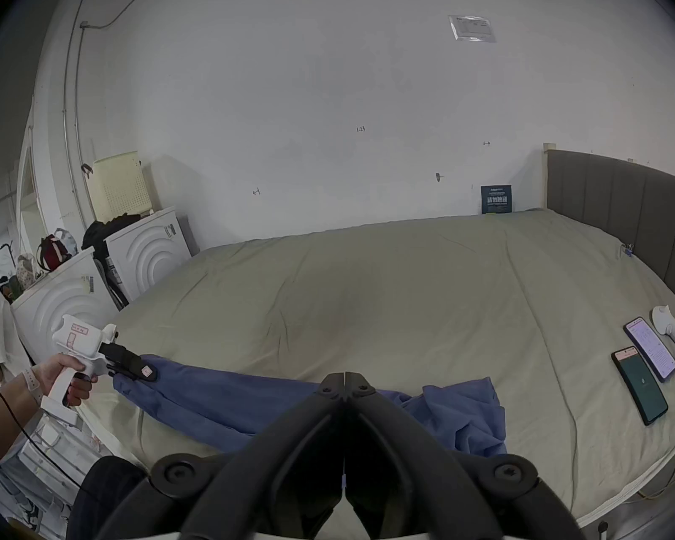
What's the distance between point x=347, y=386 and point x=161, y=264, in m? Roughly 1.53 meters in a straight line.
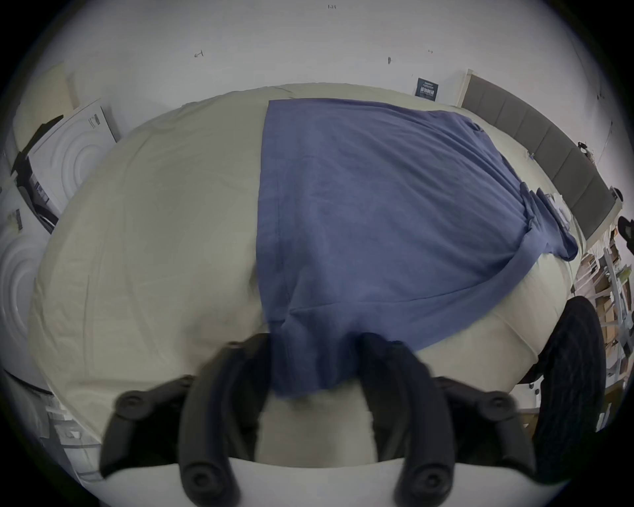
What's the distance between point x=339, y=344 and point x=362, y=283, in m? Roughly 0.05 meters in a straight line.
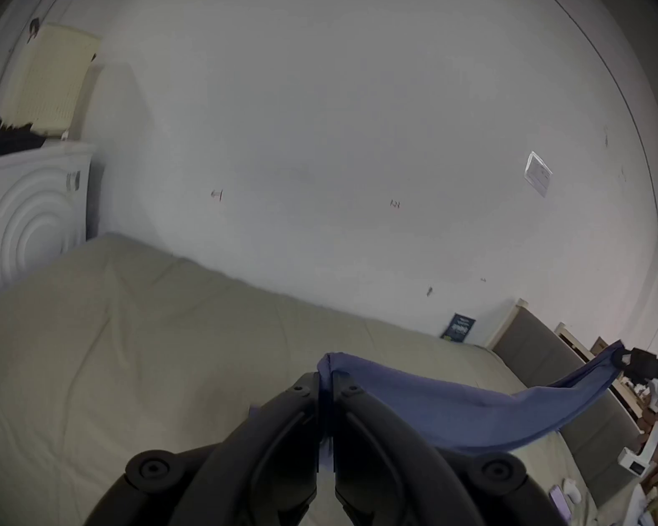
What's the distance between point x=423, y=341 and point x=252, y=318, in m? Roughly 0.71 meters in a straight line.
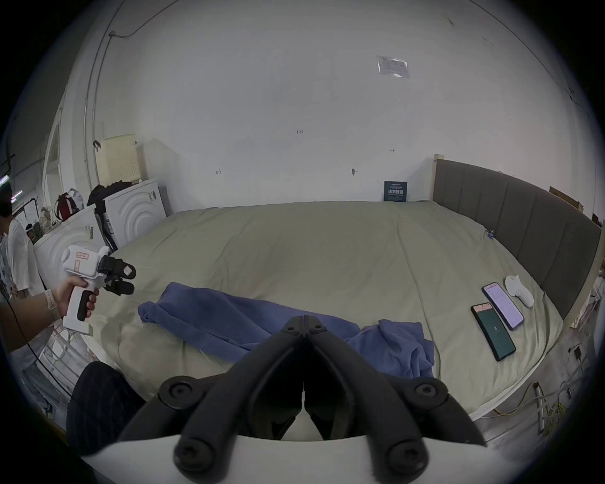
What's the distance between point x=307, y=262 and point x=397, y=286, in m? Roughly 0.26 meters in a straight line.
